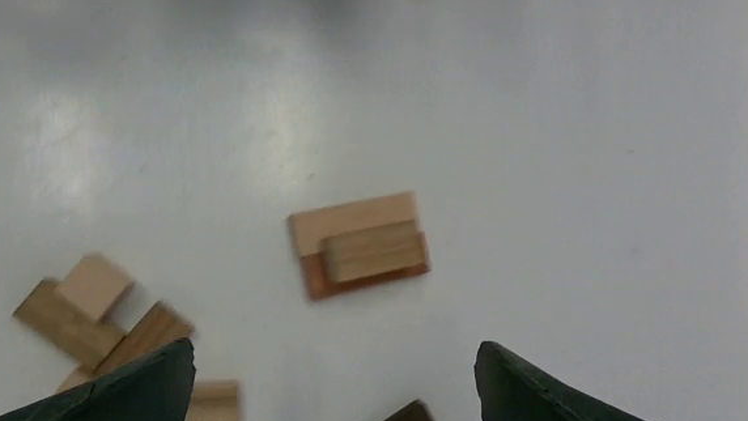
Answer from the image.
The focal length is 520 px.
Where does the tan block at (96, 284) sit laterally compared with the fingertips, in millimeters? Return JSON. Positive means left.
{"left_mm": 151}
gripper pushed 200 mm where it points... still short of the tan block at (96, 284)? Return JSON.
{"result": false}
